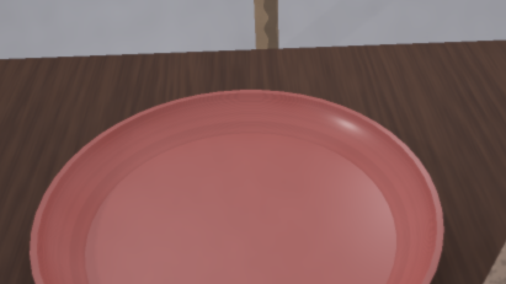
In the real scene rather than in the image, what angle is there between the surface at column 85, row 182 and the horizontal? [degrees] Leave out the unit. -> 43
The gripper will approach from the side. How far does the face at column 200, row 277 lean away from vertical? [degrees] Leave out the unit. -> 90
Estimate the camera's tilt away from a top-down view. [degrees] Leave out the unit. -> 51
